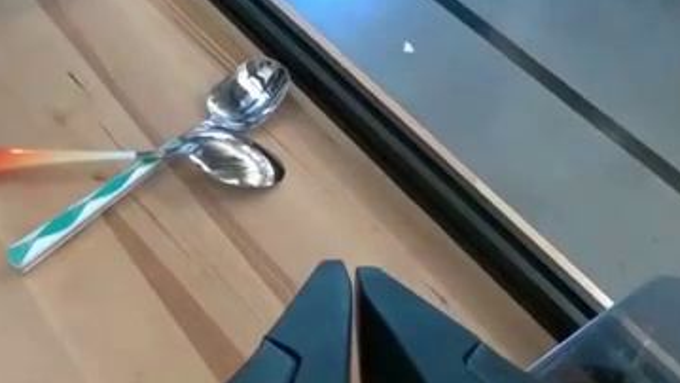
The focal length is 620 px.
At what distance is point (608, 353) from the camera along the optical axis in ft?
0.915

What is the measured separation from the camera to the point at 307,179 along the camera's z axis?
32.9cm

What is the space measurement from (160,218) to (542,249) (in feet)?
0.620

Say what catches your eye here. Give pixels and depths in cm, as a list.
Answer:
- light-blue-handled spoon [127,179]: 29.6 cm

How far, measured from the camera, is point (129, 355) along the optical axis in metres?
0.254

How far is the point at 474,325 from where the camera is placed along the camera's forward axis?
295 millimetres

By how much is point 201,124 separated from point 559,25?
6.324 ft

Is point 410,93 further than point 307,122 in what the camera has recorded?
Yes

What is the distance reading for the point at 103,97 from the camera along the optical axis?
0.335 m

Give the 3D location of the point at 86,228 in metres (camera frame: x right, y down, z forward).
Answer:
(-0.121, 0.018, 0.285)

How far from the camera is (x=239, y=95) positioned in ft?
1.104

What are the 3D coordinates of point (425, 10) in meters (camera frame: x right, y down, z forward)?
(0.266, -0.571, 1.939)

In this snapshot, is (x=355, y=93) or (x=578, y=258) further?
(x=578, y=258)

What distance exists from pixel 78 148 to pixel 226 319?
4.85 inches

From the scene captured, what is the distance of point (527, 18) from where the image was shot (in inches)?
79.44

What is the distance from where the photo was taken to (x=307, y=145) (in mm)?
342

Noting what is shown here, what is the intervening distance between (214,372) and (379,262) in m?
0.096
